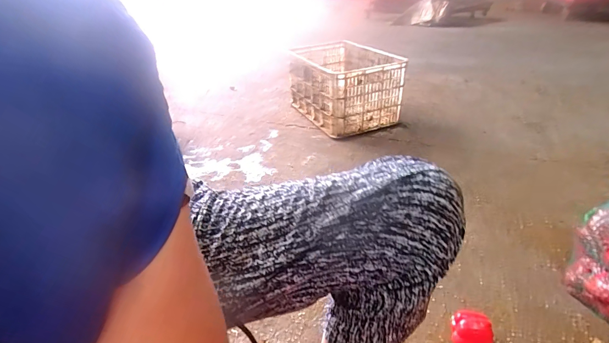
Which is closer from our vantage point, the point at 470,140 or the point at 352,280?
the point at 352,280

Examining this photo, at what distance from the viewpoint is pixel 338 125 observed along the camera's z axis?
1337mm

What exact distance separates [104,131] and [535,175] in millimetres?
1540

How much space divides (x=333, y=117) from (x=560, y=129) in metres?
0.891

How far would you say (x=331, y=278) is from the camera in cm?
35.0

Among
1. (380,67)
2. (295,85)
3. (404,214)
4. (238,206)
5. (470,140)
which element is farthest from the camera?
(295,85)

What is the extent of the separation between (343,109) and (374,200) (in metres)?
0.977

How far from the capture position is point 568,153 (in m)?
1.265

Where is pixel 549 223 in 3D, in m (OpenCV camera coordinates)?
(0.552, 0.118, 0.748)

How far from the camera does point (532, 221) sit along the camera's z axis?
2.536 feet

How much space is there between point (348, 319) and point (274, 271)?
0.122m

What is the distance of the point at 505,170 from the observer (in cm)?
136.7

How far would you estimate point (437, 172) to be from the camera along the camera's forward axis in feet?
1.142

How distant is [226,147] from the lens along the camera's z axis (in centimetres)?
132.6

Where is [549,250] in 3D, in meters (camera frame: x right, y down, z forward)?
(0.525, 0.170, 0.710)

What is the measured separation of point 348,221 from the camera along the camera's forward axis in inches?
13.27

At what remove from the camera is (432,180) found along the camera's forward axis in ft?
1.107

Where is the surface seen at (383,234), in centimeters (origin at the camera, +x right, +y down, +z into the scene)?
(7.9, 6.3, 33.1)

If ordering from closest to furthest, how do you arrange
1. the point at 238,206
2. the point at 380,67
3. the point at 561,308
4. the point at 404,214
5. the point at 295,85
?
the point at 404,214, the point at 238,206, the point at 561,308, the point at 380,67, the point at 295,85

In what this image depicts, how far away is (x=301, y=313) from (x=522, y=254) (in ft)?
1.648

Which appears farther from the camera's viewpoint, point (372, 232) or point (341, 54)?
point (341, 54)

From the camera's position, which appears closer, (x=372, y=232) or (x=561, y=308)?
(x=372, y=232)
